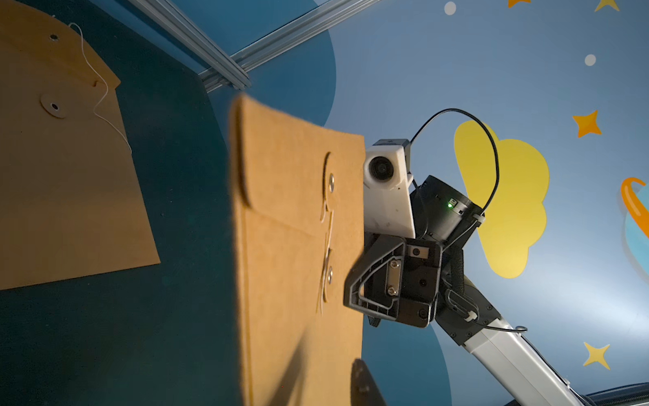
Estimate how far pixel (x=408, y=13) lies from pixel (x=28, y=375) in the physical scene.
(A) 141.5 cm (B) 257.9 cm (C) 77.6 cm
(C)
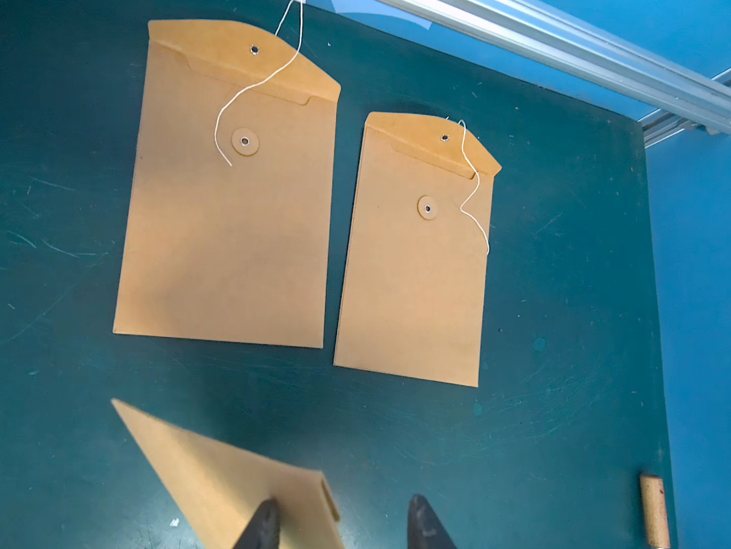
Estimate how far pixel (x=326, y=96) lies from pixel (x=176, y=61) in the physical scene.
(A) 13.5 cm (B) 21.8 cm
(A)
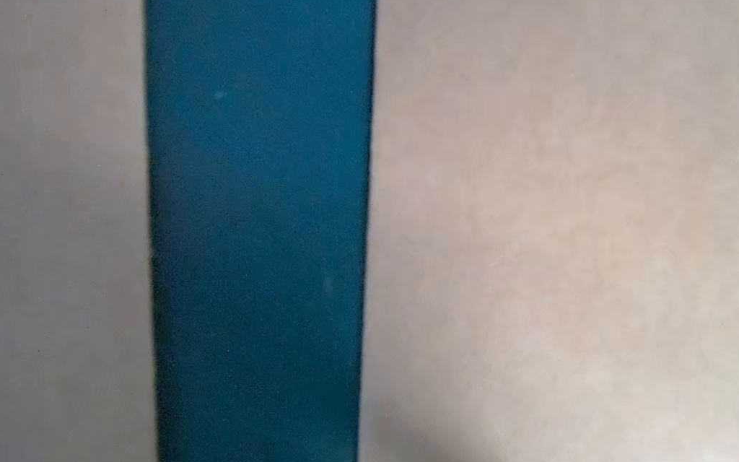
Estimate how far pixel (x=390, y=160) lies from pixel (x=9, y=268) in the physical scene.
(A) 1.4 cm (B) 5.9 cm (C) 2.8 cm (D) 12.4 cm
(B)
